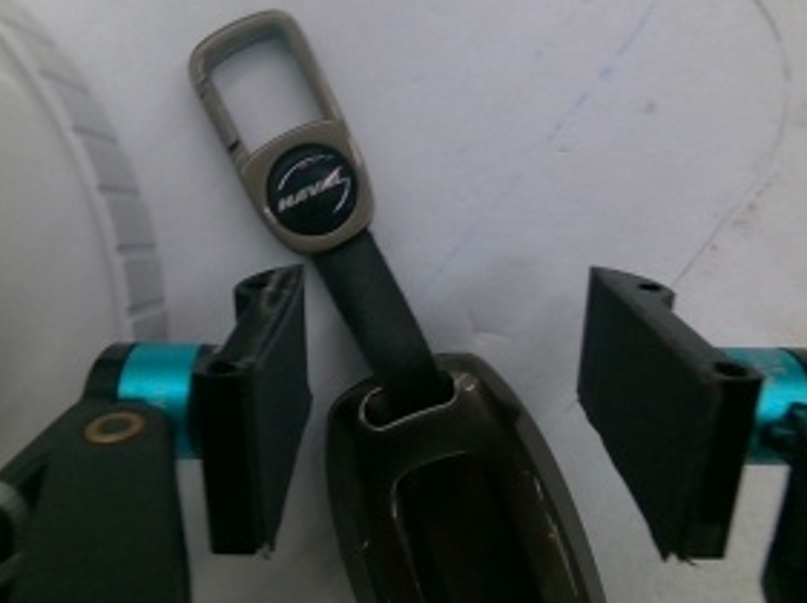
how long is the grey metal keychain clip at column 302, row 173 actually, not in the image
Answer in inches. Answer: 1.7 inches.
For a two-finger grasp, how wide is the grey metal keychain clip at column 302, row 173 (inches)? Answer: 0.8 inches.
